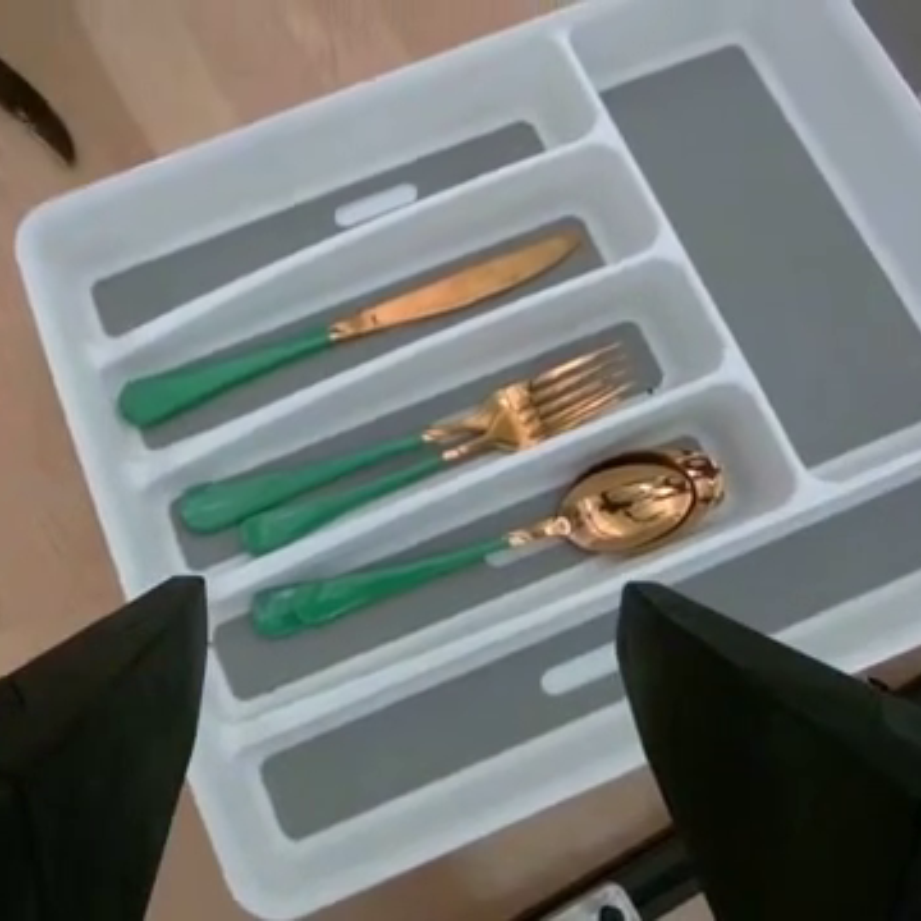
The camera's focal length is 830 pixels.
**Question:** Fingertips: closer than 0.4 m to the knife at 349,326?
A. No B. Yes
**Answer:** B. Yes

